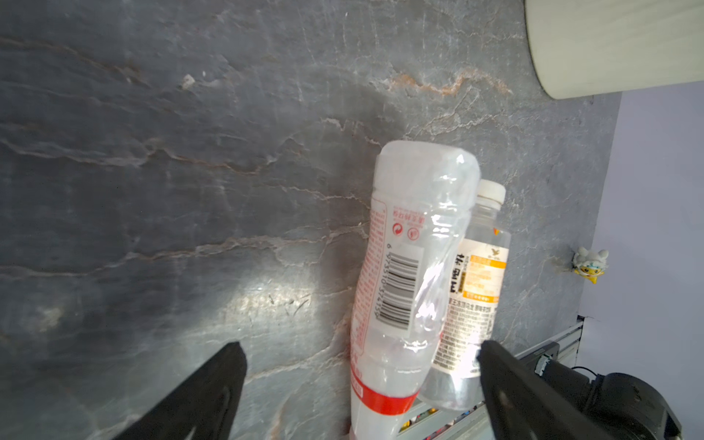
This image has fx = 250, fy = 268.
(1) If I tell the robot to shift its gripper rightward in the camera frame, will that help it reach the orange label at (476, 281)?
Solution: yes
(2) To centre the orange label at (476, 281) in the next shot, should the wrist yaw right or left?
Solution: right
